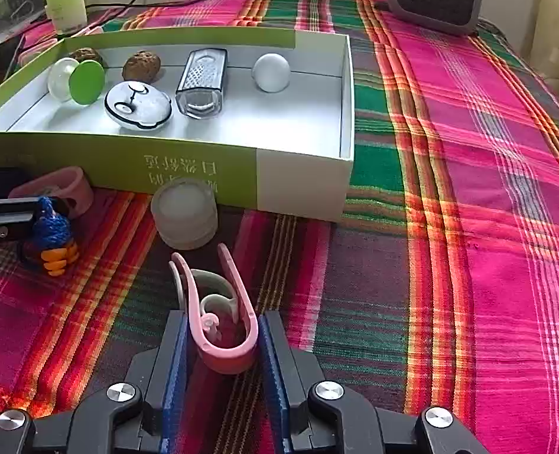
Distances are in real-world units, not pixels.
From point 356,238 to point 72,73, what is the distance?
0.21 meters

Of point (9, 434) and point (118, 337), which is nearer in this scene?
point (9, 434)

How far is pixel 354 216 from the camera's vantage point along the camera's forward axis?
0.17 meters

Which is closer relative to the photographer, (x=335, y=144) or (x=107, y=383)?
(x=107, y=383)

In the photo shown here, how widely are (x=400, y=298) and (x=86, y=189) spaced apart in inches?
5.99

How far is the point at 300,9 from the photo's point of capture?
0.38 metres

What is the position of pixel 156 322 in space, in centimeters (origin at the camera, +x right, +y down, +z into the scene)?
(-4.6, 3.6, 12.8)

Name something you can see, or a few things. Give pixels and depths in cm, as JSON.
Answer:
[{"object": "white jar", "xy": [185, 208], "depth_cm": 14.4}, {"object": "blue knitted toy", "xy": [51, 237], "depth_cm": 13.0}, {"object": "green-and-white box", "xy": [299, 184], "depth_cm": 14.7}, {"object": "plaid cloth", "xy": [488, 219], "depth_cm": 16.8}]

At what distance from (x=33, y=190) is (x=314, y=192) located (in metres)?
0.14

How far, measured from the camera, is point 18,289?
13.1 cm

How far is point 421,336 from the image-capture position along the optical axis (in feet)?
0.42

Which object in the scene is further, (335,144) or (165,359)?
(335,144)

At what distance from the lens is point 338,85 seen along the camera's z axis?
0.793 feet

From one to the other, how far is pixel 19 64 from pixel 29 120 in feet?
0.55

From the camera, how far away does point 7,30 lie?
1.450 ft

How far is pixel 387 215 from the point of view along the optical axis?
167 millimetres

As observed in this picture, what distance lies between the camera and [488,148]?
20.5 centimetres

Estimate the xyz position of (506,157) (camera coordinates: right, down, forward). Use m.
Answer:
(0.150, -0.044, 0.201)
